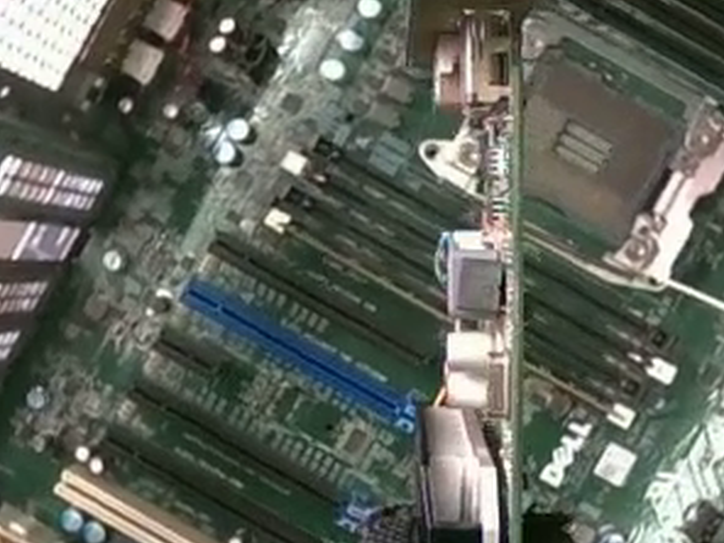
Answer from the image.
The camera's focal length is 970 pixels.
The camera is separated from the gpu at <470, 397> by 15.2 cm.
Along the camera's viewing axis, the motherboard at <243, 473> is 35.6 cm out.
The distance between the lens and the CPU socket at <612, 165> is 34.4 cm.
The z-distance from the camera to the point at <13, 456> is 36.3 cm.
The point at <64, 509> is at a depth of 36.1 cm.
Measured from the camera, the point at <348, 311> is 35.1 cm away.
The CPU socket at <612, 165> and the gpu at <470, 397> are 21.4 cm apart.
